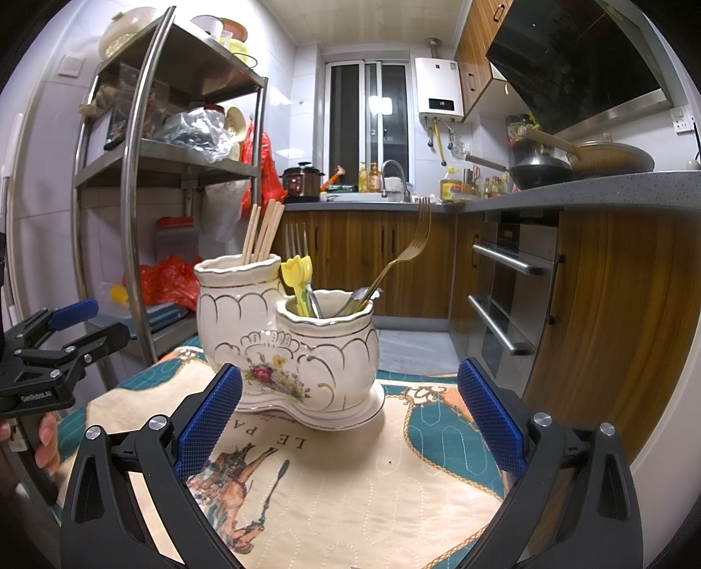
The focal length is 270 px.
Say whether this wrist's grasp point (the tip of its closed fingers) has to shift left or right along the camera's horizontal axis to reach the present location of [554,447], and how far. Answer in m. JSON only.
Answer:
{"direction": "right", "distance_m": 0.053}

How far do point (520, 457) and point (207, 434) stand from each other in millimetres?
95

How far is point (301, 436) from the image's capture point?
0.22 m

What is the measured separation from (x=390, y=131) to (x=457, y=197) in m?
0.86

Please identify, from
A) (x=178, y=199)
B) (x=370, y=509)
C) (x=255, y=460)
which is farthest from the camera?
(x=178, y=199)

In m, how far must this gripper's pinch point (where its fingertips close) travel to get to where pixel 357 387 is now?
0.09

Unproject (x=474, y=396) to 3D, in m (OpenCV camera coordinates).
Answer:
(0.046, 0.040, 0.088)

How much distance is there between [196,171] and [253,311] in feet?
2.37

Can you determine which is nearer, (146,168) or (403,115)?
(146,168)

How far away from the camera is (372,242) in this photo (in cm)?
157.0

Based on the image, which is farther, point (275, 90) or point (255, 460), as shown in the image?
point (275, 90)

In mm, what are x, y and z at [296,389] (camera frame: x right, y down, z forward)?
(-44, 82, 207)

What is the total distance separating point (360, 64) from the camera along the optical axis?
1.84m

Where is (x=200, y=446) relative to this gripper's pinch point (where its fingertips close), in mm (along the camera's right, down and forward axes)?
(-48, 13, -65)

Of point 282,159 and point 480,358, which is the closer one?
point 480,358

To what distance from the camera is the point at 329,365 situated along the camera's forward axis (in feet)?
0.64

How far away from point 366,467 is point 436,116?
2201 millimetres

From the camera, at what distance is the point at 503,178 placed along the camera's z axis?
4.902 ft

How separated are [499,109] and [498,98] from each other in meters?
0.18

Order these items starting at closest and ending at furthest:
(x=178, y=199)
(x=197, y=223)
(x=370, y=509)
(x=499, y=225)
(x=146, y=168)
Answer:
(x=370, y=509) → (x=146, y=168) → (x=499, y=225) → (x=178, y=199) → (x=197, y=223)

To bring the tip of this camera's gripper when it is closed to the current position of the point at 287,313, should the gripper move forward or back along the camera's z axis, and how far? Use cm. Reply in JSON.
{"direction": "forward", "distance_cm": 7.5}

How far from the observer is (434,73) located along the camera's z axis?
4.994 ft

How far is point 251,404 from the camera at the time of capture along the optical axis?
0.23m

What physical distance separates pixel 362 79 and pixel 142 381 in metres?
2.61

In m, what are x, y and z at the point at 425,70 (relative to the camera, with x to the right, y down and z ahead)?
(0.578, -1.706, 1.526)

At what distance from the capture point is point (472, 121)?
5.367ft

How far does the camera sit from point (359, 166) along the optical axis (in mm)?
2107
